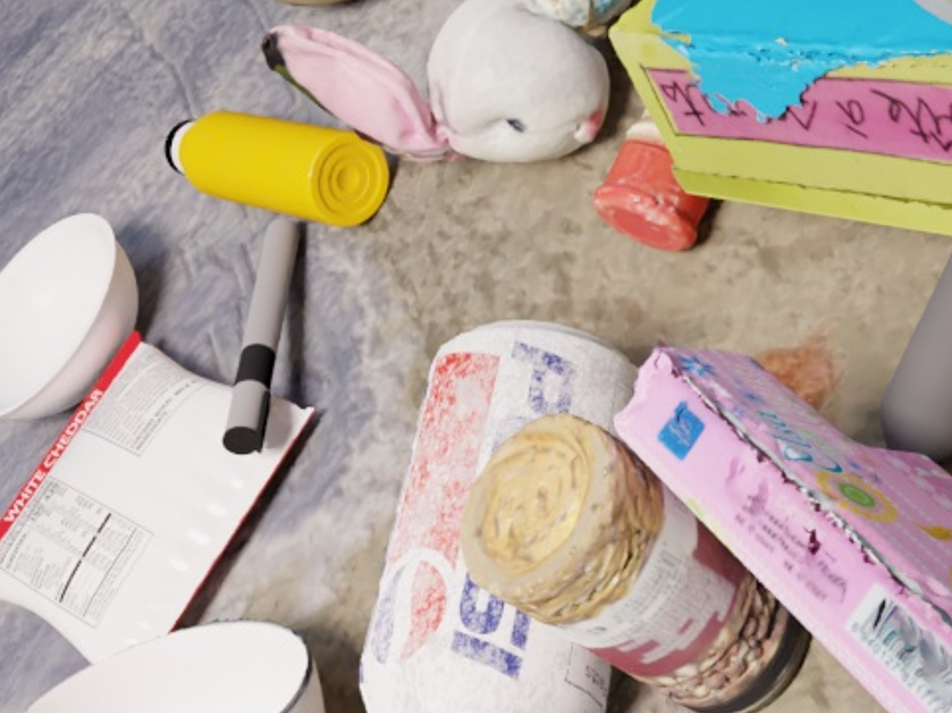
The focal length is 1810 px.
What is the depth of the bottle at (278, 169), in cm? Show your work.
Endpoints: (166, 141), (389, 187)
Actual span: about 10.8 cm
Apparent span = sqrt((389 - 166)^2 + (187 - 141)^2) = 228 px
Depth = focal length * actual span / apparent span = 1810 * 10.8 / 228 = 85.7 cm
